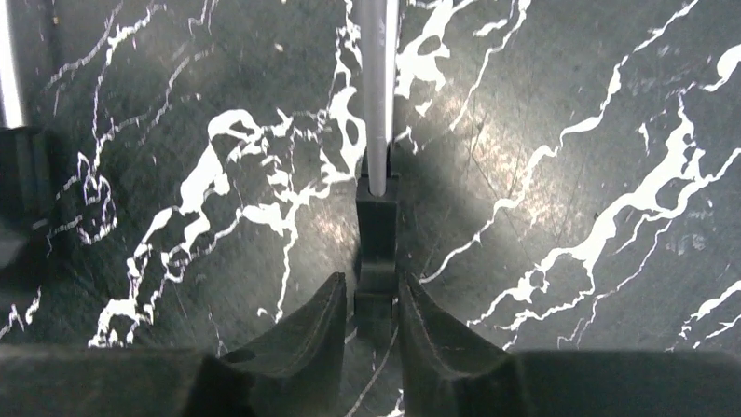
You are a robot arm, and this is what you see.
Query: Looking down from my wrist, is the slim rod at column 8, row 84 off to my left? Return a boolean.
Result: true
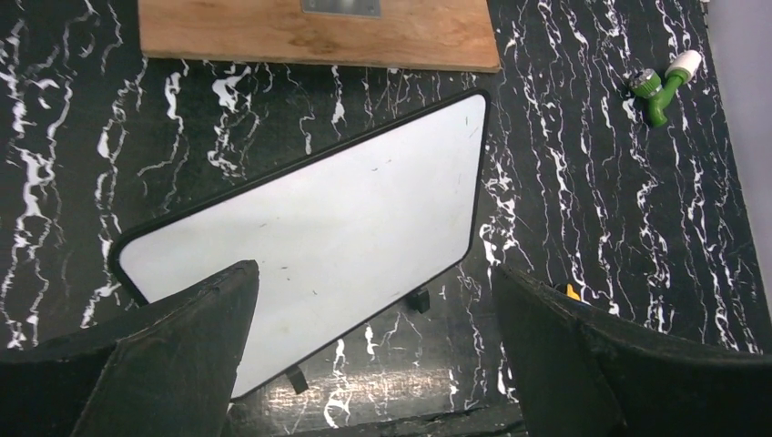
Query: Looking down from my wrist, is the whiteboard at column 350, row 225 off to my left? Return a boolean.
Result: true
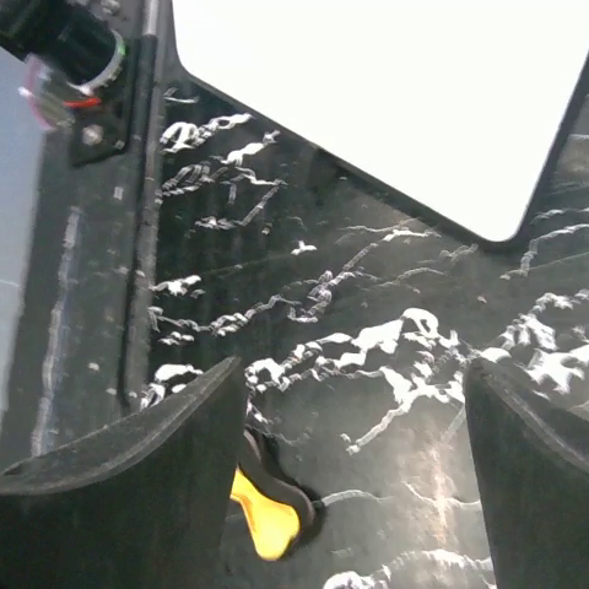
Query: Looking down from my wrist, is the whiteboard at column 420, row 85 off to my left? Return a boolean.
Result: false
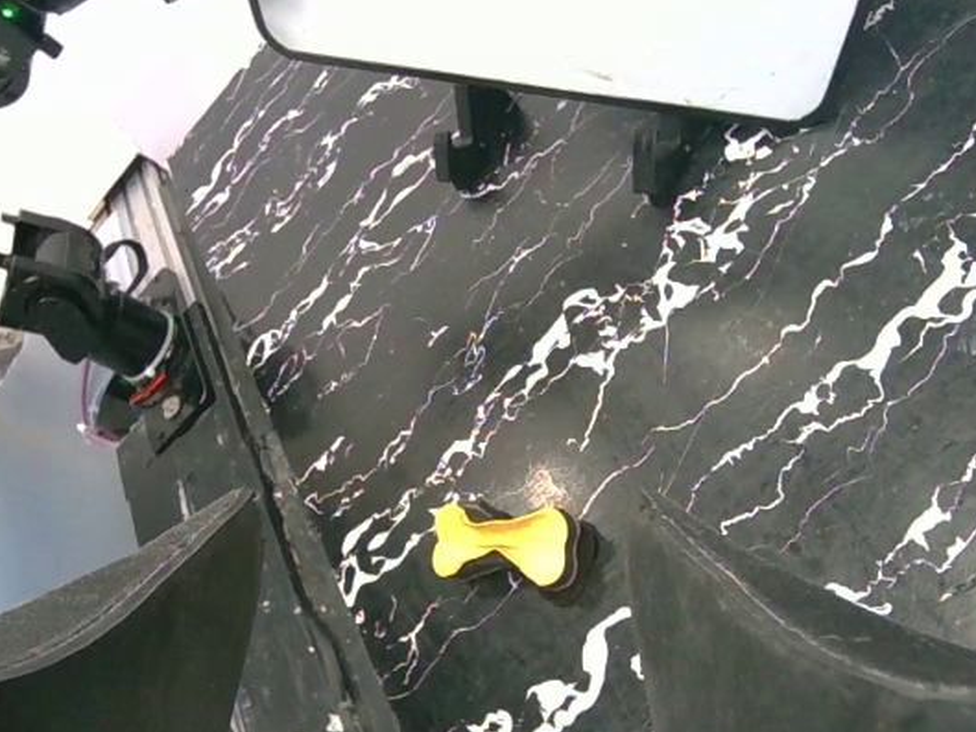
Query: Looking down from my wrist, is the whiteboard at column 692, row 30 off to my left? Return a boolean.
Result: false
